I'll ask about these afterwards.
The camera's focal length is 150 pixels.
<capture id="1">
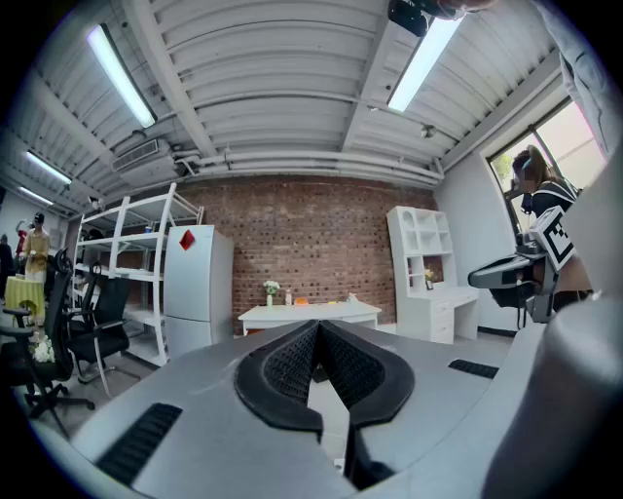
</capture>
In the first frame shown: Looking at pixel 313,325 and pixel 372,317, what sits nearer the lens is pixel 313,325.
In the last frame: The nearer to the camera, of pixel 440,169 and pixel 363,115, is pixel 363,115.
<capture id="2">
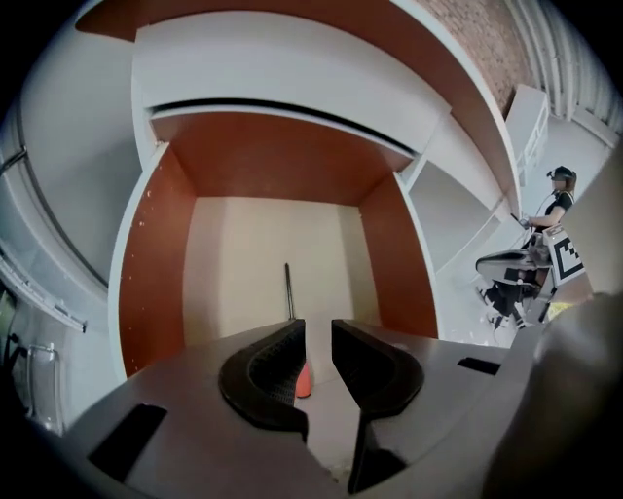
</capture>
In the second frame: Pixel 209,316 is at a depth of 14.5 cm.
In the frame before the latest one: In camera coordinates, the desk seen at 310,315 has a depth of 116.3 cm.
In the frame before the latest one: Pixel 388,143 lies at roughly 177.4 cm from the camera.
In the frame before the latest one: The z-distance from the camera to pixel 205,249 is 109.6 cm.
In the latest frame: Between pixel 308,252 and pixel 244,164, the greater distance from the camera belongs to pixel 308,252.
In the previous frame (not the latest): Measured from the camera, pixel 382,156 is 201.1 cm away.
